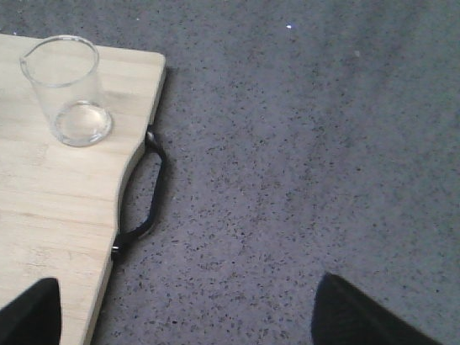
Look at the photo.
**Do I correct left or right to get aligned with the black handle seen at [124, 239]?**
left

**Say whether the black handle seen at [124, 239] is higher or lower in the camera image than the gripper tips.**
higher

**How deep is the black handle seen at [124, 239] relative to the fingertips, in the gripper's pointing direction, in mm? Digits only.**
138

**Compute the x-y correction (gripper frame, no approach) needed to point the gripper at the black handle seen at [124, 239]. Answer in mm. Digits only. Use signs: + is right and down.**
(-43, 49)

